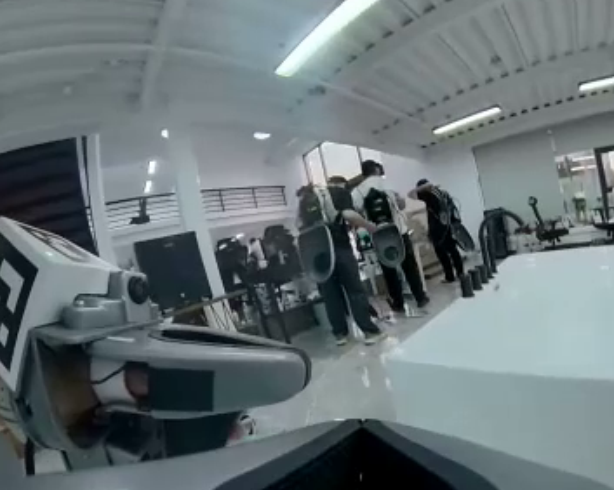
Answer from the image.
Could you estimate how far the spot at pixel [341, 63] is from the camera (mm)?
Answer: 2218 millimeters
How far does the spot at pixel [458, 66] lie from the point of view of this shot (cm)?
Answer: 229 centimeters
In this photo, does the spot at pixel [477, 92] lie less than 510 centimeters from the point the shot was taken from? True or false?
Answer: true
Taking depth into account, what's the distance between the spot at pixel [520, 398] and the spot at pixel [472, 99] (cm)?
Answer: 375 centimeters
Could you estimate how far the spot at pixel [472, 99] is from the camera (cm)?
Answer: 281 centimeters
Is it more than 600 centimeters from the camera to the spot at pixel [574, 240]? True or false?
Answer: false
